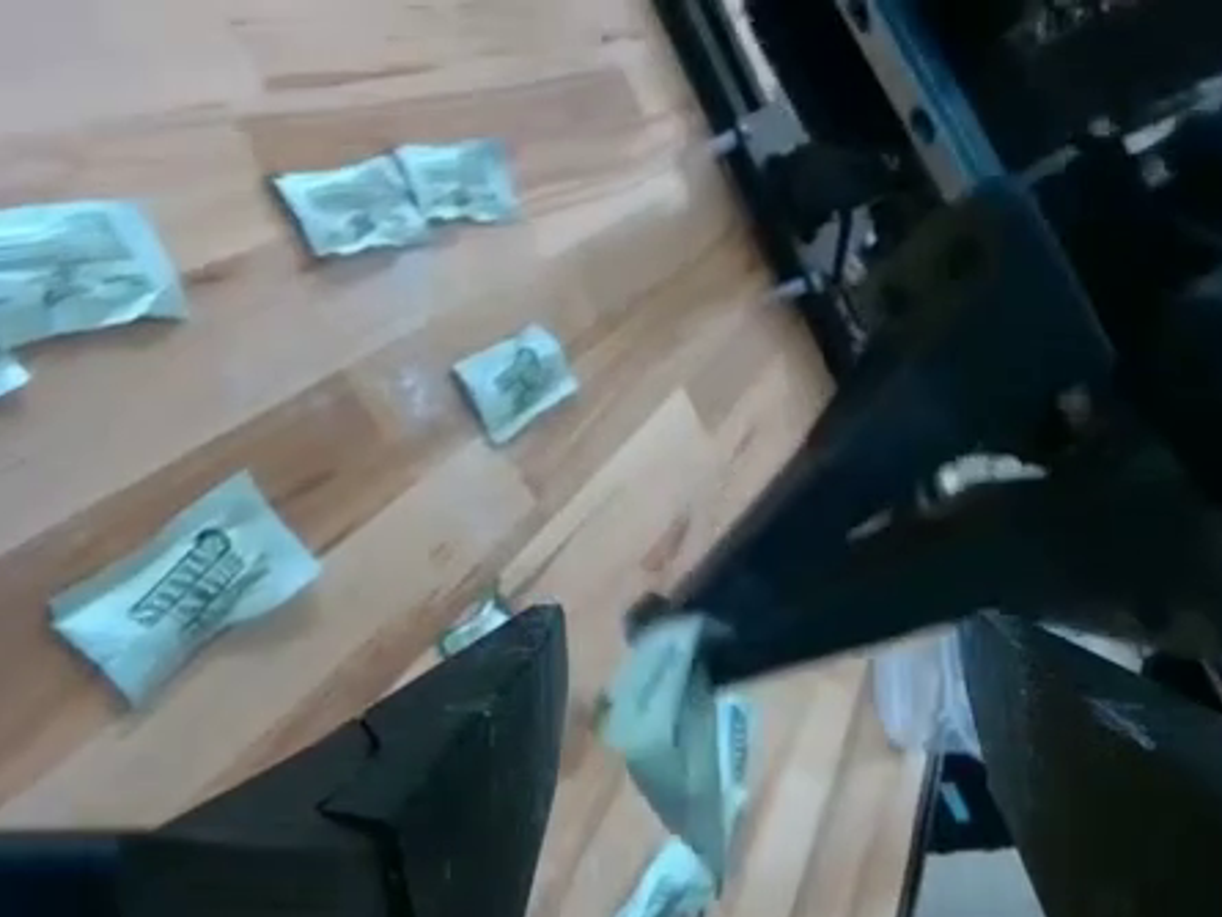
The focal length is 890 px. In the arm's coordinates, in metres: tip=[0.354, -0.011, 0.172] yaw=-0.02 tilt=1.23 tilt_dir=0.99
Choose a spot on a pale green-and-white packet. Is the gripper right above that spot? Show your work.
Pale green-and-white packet: at (226, 564)
Spot straight below the gripper: (695, 679)
Offset right in the image ≈ 0.009 m, ignoring height (the point only appears left of the landing spot because of the viewpoint)
Offset up in the image ≈ 0.069 m
Image right, in the arm's axes = (cos(yaw), sin(yaw)) = (cos(-0.02), sin(-0.02)) = (1.000, -0.020)
Image up, in the arm's axes = (-sin(yaw), cos(yaw)) = (0.020, 1.000)
Move = offset right * image right + offset up * image up = 0.009 * (1.000, -0.020) + 0.069 * (0.020, 1.000) = (0.010, 0.069) m
Goal = tip + move = (0.354, -0.011) + (0.010, 0.069) = (0.364, 0.058) m
Distance to move = sqrt(0.010^2 + 0.069^2) = 0.070 m
Lined up (within 0.02 m)? 0.070 >= 0.02, so no
